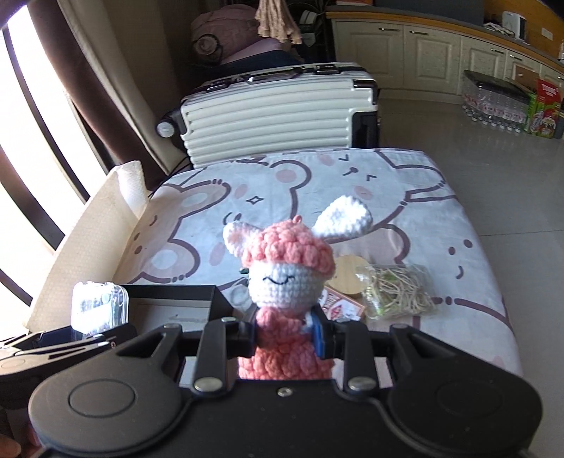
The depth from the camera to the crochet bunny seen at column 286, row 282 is 11.5cm.
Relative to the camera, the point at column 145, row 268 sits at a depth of 44.9cm.
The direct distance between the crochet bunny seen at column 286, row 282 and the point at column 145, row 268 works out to 43.6cm.
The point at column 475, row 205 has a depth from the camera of 66.8cm.
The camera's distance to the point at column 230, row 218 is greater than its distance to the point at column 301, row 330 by 37.7cm.
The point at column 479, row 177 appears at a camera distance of 74.9cm.
